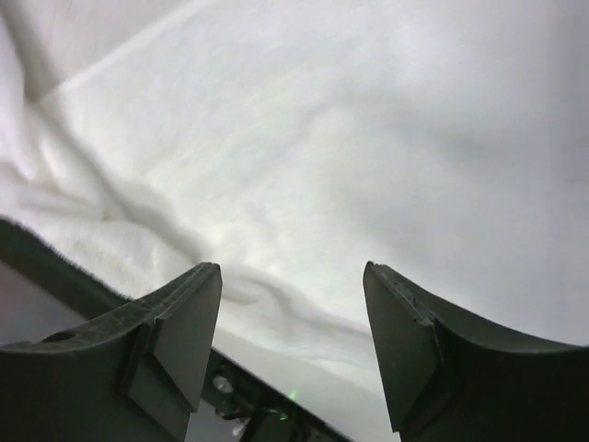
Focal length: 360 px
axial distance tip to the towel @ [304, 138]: 4.6in
